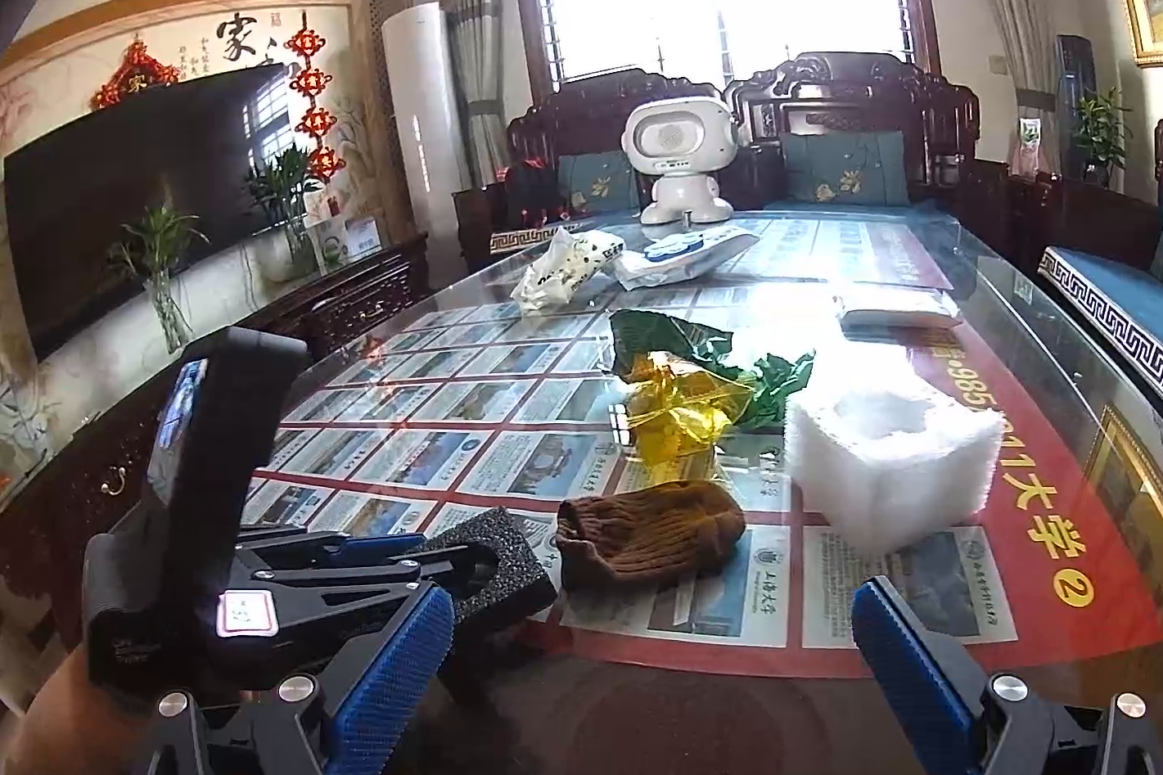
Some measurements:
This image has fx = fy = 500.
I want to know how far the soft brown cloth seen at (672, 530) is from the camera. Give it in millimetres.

That's 231 mm.

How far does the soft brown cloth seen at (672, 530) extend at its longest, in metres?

I make the soft brown cloth seen at (672, 530) about 0.09 m.

